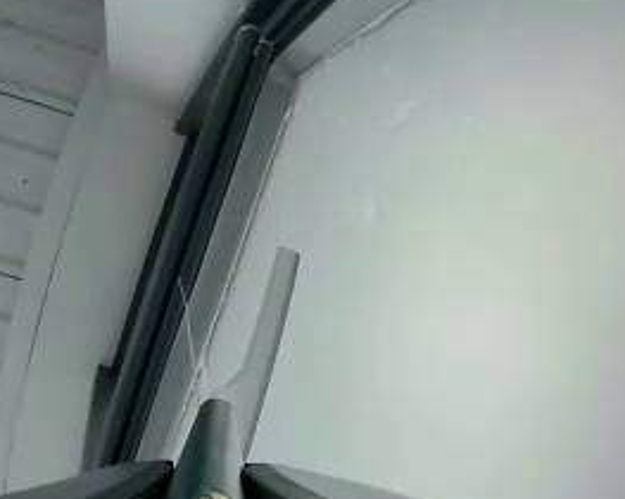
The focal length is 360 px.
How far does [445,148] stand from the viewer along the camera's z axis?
0.26m

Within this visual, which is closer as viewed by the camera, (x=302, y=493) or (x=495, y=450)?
(x=302, y=493)

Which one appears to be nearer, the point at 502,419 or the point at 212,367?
the point at 502,419

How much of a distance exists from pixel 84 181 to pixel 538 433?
1.22m

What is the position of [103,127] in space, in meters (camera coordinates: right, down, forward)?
(-0.647, -0.414, 1.006)

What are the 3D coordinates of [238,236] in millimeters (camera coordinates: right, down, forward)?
(-103, -20, 504)

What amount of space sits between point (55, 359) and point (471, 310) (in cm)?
127.0

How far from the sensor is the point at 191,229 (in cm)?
46.8

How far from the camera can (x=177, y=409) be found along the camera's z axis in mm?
473

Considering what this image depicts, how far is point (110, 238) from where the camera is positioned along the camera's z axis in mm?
1040

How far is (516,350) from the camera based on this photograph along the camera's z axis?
172 millimetres

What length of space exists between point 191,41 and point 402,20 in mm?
488

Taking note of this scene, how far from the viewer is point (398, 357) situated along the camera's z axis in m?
0.23

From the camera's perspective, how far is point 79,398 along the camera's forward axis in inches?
39.81

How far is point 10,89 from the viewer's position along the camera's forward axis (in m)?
1.03

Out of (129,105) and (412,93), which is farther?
(129,105)

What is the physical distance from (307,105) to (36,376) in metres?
1.21
